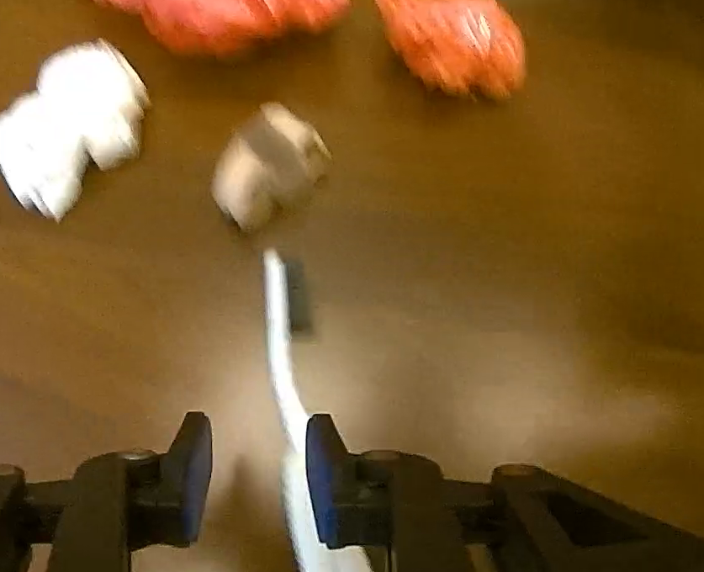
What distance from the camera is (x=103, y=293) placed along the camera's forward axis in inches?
8.77

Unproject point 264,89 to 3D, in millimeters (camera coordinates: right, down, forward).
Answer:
(-36, -84, 260)

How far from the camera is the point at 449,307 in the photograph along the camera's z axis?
0.230 meters

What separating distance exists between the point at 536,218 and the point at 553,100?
0.064m

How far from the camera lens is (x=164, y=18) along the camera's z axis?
0.757ft

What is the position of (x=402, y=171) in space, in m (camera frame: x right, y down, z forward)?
(0.021, -0.046, 0.250)

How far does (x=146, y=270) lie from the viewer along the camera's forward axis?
0.228 metres

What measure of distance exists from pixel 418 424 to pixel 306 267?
70mm

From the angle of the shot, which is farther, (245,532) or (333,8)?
(333,8)

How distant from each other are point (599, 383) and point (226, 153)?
0.170m

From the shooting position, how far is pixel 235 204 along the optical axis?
22.7cm

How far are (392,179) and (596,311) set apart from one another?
9.6 cm

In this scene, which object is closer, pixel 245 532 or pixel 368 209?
pixel 245 532

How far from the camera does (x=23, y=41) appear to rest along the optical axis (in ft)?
0.874

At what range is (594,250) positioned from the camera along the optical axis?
243mm

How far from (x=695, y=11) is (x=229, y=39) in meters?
0.271

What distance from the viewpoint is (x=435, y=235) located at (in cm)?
24.0

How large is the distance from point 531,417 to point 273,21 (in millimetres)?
181

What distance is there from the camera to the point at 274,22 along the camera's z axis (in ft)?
0.780

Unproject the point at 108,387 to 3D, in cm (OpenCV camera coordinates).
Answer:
(-8.6, 3.6, 21.1)

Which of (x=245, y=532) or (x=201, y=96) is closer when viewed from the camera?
(x=245, y=532)
